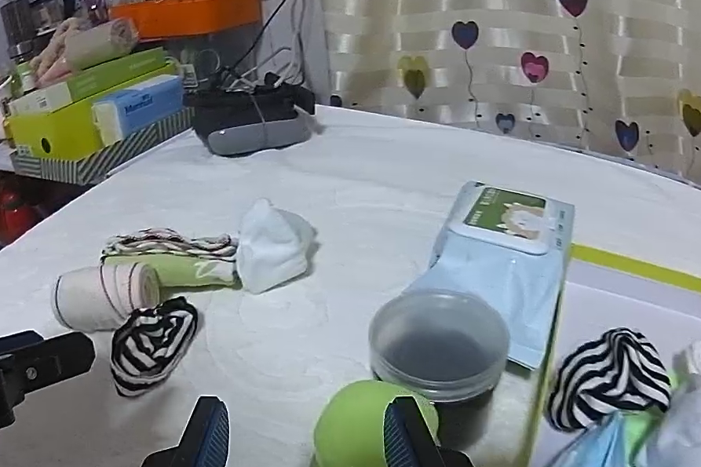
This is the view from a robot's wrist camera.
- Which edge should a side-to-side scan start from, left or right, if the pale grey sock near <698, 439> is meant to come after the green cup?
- Left
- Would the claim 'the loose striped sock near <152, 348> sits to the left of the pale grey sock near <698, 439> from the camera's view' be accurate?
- Yes
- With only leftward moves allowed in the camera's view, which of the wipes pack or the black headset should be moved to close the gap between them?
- The wipes pack
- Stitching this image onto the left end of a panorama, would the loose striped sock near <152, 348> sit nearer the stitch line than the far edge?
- No
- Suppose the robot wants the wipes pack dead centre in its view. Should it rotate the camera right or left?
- Right
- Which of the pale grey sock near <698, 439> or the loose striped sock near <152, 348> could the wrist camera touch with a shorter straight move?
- The pale grey sock
